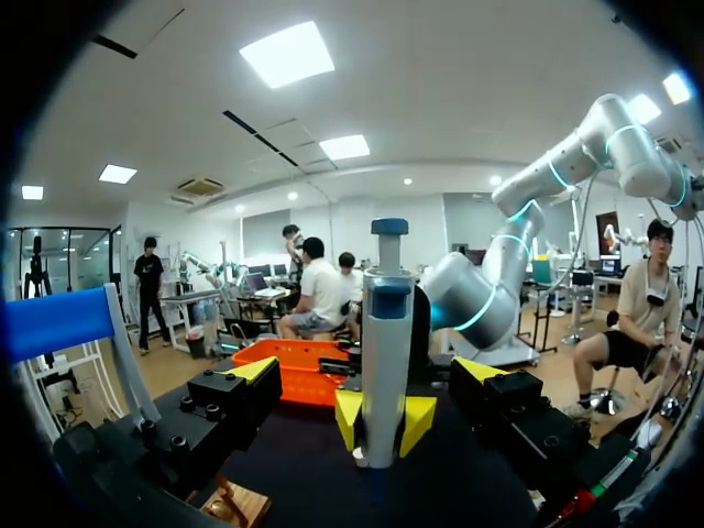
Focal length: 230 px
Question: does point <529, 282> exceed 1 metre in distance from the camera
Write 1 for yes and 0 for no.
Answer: 1

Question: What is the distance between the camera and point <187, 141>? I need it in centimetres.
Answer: Around 181.4 centimetres.

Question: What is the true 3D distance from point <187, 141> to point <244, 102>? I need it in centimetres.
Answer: Looks like 98.0 centimetres.

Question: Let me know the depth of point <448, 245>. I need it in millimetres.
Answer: Point <448, 245> sits about 5094 millimetres away.

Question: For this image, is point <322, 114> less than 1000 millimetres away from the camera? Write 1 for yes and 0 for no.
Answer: 0

